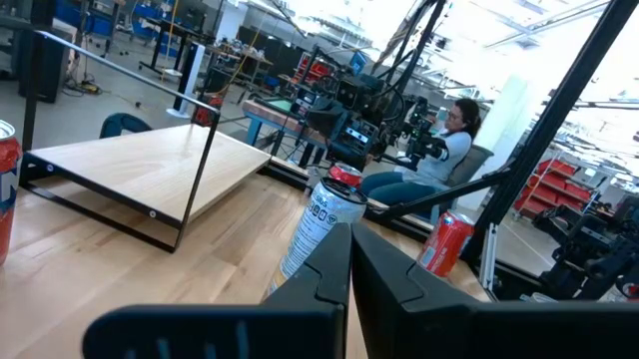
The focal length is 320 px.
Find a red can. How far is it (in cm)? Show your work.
Location: (451, 234)
Endpoints: (431, 234), (459, 250)
Apparent size = √((459 - 431)² + (250 - 234)²) = 32 px
Actual size ≈ 5.8 cm
Depth = focal length × actual size / apparent size = 320 × 5.8 / 32 = 58.0 cm
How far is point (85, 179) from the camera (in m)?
0.365
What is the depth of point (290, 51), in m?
4.125
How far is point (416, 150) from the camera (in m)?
1.819
